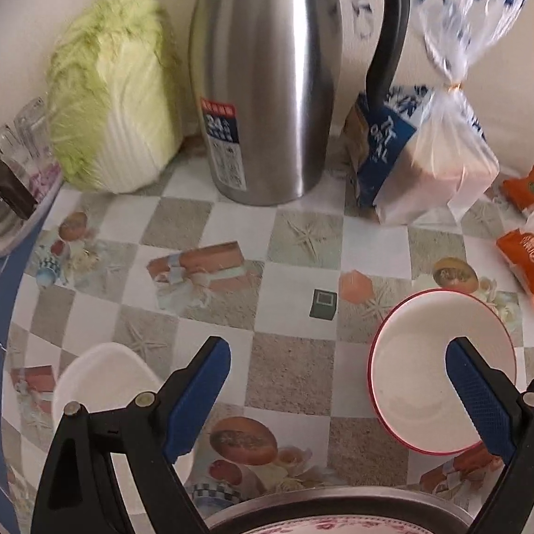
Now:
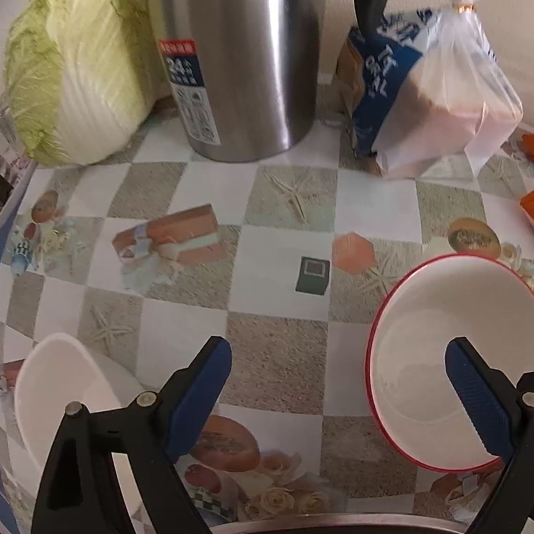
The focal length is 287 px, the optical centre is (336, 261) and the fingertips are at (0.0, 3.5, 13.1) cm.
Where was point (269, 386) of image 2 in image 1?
[287, 392]
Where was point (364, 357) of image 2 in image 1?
[365, 370]
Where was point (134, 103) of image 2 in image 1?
[167, 143]
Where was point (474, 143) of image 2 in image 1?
[456, 198]
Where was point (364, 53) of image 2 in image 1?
[369, 121]
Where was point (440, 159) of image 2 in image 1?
[428, 210]
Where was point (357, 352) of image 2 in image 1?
[359, 366]
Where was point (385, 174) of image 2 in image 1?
[383, 221]
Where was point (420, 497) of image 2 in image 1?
[411, 489]
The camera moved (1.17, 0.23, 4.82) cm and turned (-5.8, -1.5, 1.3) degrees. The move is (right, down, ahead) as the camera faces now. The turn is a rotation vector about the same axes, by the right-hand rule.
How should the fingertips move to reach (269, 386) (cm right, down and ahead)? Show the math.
Match in image 1: (287, 392)
Lens distortion: noticeable, but triangulation still works here
With the camera's turn undone = (287, 392) rotated by (5.8, 1.5, -1.3) degrees = (299, 359)
Disparity in x = 299 - 269 = 30 px
Pixels from centre = 299 - 336 = -37 px
Depth = (focal length * move right - pixels from centre * move ahead) / disparity = (287 * 1.17 - (-37) * 4.82) / 30 = (335.79 - (-178.34)) / 30 = 514.13 / 30 = 17.1 cm
Right of the camera ~ -4.4 cm
Down from the camera ~ 8.1 cm
Offset = (right, down, depth) - fingertips = (-4.4, 8.1, 17.1) - (0.0, 3.5, 13.1) = (-4.4, 4.6, 4.0) cm
Between the fingers? no
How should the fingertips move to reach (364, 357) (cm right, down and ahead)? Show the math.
Match in image 1: (365, 370)
Lens distortion: too large to triangulate
Estimated depth ~ 17.7 cm
Right of the camera ~ 1.8 cm
Down from the camera ~ 6.2 cm
Offset = (right, down, depth) - fingertips = (1.8, 6.2, 17.7) - (0.0, 3.5, 13.1) = (1.8, 2.7, 4.6) cm
Between the fingers? no
